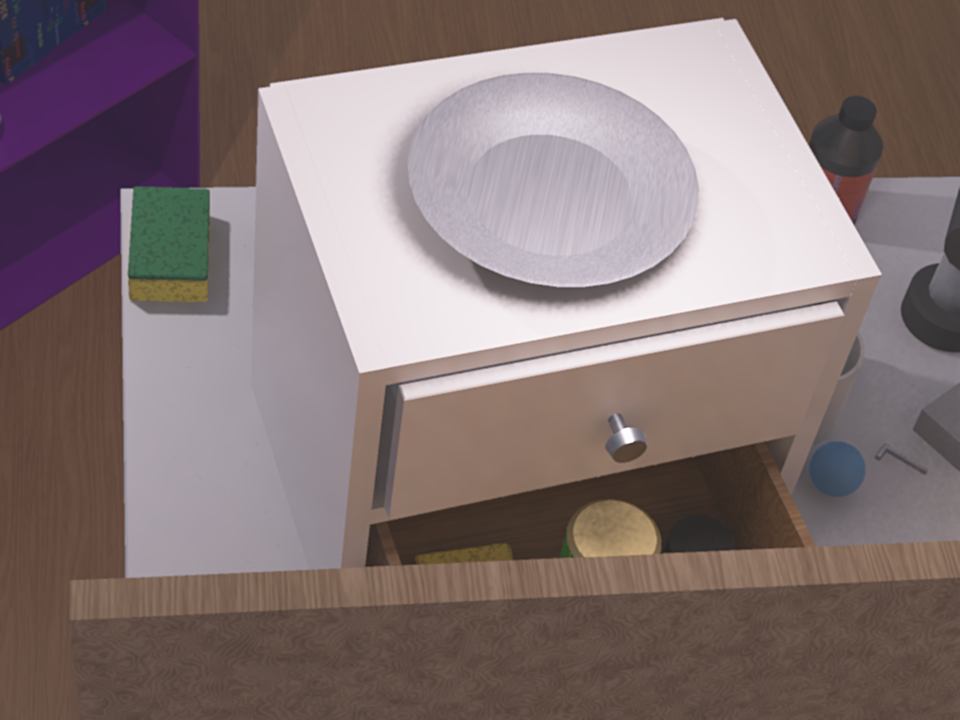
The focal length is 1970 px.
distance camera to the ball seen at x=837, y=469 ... 1.5 meters
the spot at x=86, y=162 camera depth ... 2.9 meters
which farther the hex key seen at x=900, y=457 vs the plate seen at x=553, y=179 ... The hex key
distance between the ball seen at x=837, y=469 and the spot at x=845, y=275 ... 0.3 meters
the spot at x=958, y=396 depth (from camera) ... 1.6 meters
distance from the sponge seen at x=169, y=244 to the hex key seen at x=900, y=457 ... 0.6 meters
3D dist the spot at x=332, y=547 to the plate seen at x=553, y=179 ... 0.3 meters
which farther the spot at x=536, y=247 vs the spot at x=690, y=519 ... The spot at x=690, y=519
